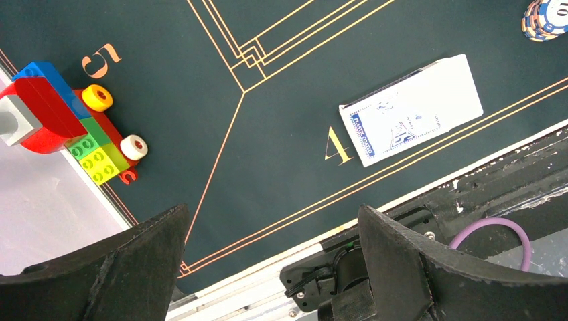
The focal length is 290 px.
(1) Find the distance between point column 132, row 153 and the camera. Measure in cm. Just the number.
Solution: 31.4
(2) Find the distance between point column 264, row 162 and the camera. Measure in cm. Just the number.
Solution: 33.0
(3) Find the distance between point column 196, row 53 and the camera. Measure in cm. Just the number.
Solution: 30.0
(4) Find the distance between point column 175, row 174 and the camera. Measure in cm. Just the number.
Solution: 34.4
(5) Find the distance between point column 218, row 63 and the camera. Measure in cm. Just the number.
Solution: 30.1
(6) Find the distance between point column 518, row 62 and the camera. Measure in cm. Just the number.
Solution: 27.8
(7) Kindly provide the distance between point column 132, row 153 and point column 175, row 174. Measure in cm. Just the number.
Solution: 5.2
